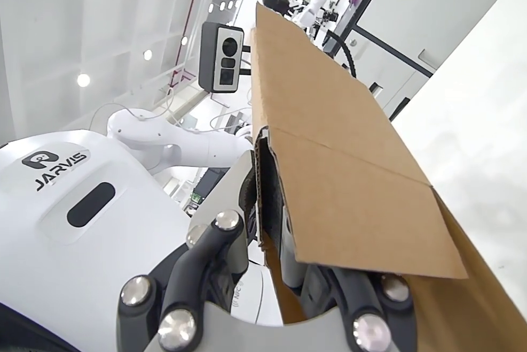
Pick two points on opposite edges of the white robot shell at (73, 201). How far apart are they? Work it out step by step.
Actual span: about 22.5 cm
Edge pixels: (14, 310), (108, 138)
Span in the image = sqrt((108 - 14)^2 + (310 - 138)^2) = 196 px
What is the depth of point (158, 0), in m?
5.02
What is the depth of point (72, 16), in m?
3.50
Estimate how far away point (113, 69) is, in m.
4.80
